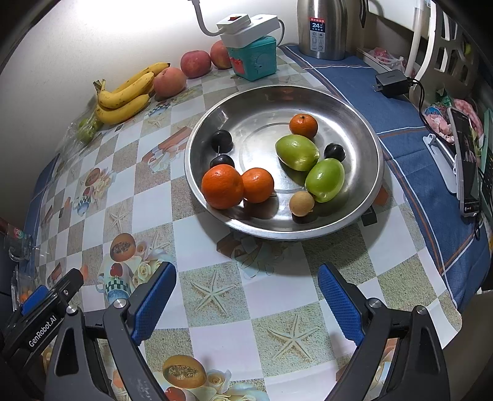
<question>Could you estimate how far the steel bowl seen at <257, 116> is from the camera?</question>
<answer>25.5 centimetres</answer>
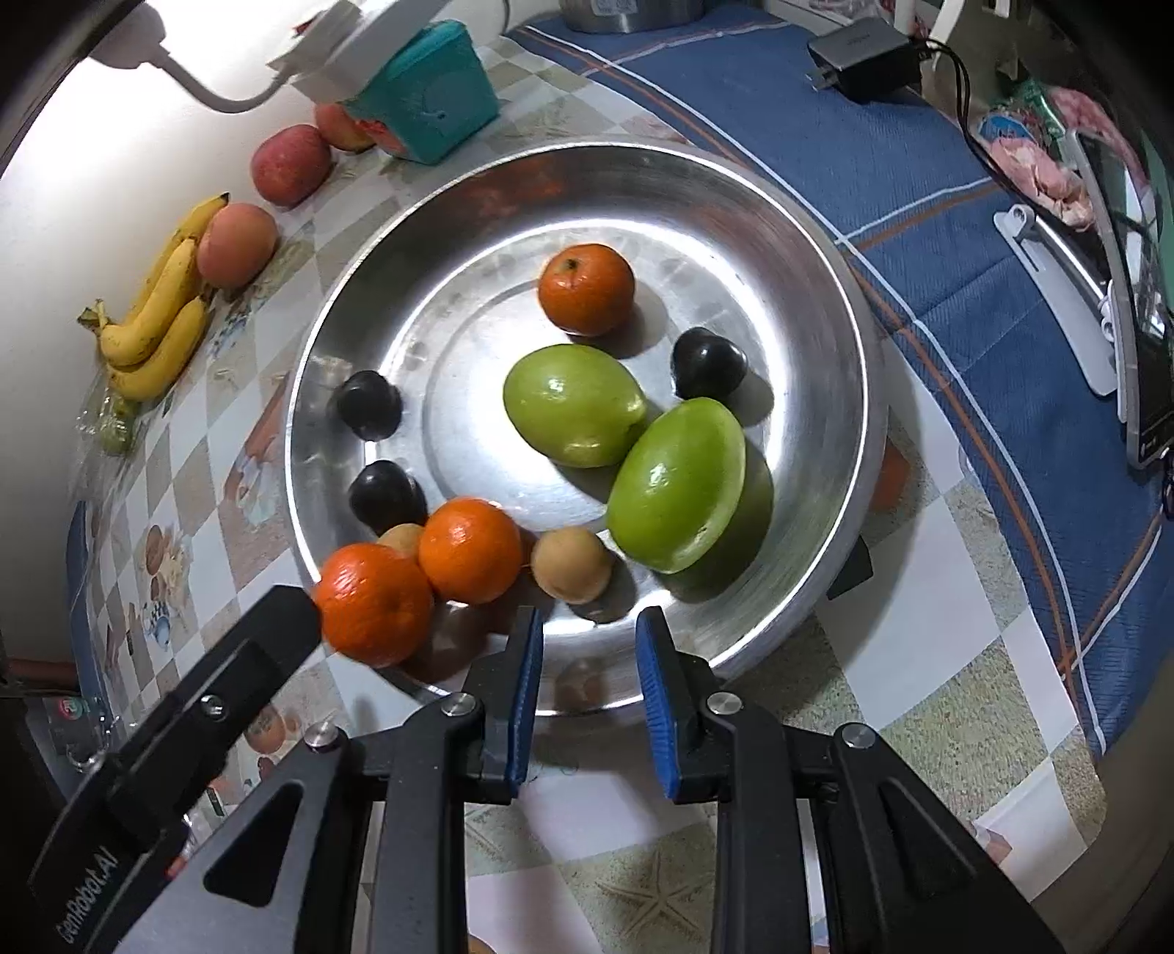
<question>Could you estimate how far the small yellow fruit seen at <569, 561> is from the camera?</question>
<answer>13.7 centimetres</answer>
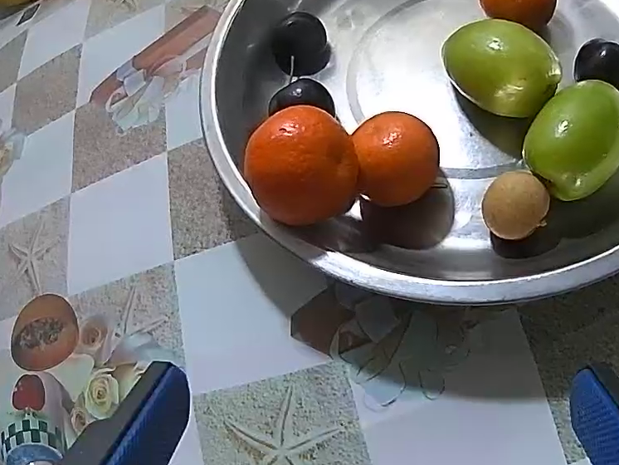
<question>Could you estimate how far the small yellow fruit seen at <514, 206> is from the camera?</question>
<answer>17.5 centimetres</answer>
